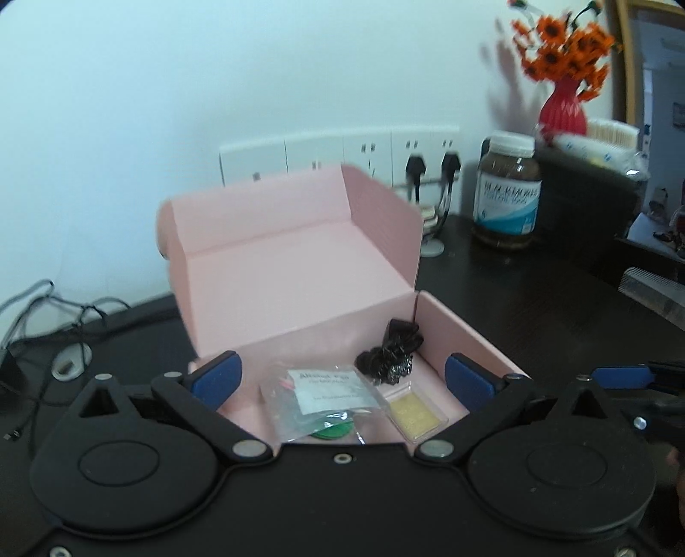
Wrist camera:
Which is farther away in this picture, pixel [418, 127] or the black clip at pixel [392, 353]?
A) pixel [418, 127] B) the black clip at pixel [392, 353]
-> A
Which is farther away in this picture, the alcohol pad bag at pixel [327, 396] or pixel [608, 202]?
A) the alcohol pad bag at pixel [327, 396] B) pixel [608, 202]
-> B
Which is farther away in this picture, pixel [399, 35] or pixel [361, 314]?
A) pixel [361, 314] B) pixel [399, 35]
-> B
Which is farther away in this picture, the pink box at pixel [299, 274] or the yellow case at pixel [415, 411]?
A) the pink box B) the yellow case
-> A
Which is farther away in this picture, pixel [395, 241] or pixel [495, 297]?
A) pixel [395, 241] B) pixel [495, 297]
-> B
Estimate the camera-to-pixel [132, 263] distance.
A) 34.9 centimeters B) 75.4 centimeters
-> A
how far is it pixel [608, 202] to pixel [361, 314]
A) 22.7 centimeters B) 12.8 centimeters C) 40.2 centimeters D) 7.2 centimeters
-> C
